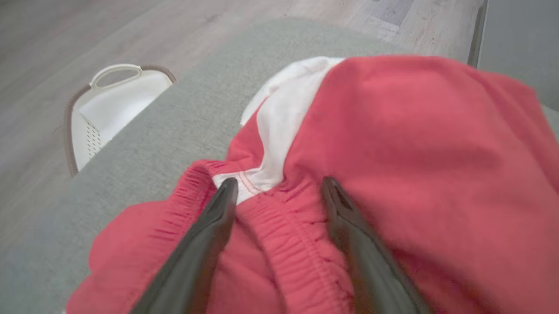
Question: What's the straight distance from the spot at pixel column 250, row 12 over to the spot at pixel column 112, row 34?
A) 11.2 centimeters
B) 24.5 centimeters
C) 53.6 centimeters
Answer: C

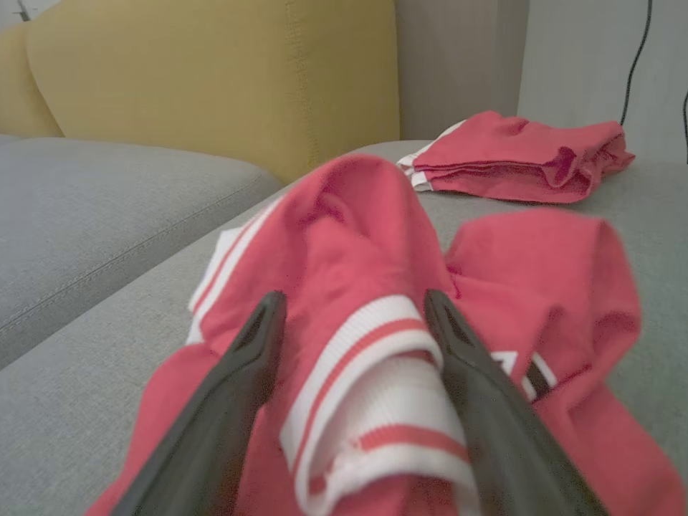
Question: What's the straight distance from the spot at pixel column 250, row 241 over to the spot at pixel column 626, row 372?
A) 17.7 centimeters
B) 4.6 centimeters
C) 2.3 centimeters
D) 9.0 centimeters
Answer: A

